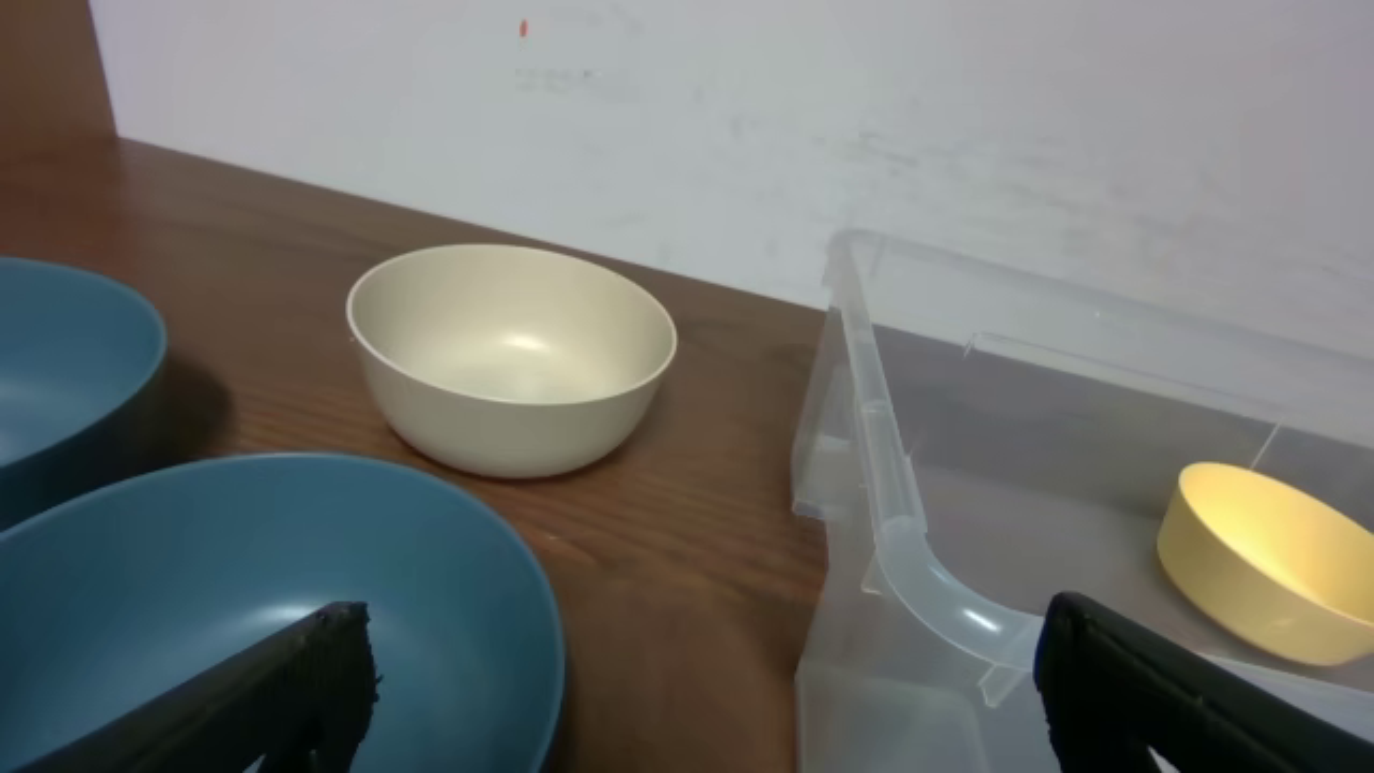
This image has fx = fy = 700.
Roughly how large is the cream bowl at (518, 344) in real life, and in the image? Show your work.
Actual size ~ 14.8 cm
Opposite edges: (363, 361), (668, 361)
Size in the image = 668 - 363 = 305 px
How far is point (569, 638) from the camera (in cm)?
28.4
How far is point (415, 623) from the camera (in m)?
0.26
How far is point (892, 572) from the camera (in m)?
0.17
